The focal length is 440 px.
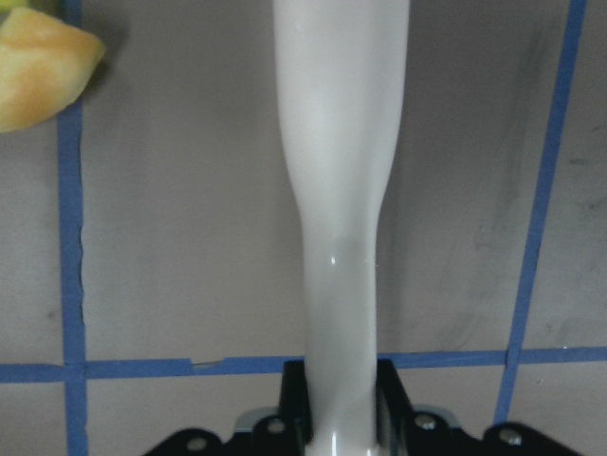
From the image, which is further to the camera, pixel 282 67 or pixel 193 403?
pixel 193 403

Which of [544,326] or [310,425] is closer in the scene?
[310,425]

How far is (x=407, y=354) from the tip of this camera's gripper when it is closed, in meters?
0.102

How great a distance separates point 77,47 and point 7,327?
128 mm

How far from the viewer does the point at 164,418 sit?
226 mm

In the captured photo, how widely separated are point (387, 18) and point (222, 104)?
102 millimetres

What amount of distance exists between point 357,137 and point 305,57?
2.4 cm

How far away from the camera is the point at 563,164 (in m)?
0.245

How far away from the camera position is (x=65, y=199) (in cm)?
19.3

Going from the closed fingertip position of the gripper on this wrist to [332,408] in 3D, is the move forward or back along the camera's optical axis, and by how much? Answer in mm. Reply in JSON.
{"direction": "back", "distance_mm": 34}

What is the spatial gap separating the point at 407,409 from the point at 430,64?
164mm

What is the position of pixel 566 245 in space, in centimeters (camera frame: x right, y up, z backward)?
(15.4, -0.9, -25.8)

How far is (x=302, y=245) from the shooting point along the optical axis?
8.74 inches

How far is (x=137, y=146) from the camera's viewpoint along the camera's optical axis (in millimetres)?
195

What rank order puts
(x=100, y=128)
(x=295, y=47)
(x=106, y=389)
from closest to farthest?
(x=295, y=47)
(x=100, y=128)
(x=106, y=389)

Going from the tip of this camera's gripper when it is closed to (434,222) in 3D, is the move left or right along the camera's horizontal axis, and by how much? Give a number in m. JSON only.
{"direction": "right", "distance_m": 0.057}

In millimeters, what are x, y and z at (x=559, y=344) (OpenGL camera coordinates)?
(158, -71, -273)

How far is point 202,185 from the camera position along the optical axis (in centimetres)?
20.4

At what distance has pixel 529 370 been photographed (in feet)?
0.895

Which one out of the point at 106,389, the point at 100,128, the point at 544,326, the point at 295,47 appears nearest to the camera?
the point at 295,47

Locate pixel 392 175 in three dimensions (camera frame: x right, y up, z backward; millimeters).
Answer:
(45, 28, -224)

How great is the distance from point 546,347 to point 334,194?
22.4cm

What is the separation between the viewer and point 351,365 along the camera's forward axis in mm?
125

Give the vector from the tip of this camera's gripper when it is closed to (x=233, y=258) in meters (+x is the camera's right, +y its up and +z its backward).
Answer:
(-0.047, 0.043, -0.055)

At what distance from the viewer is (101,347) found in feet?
0.692
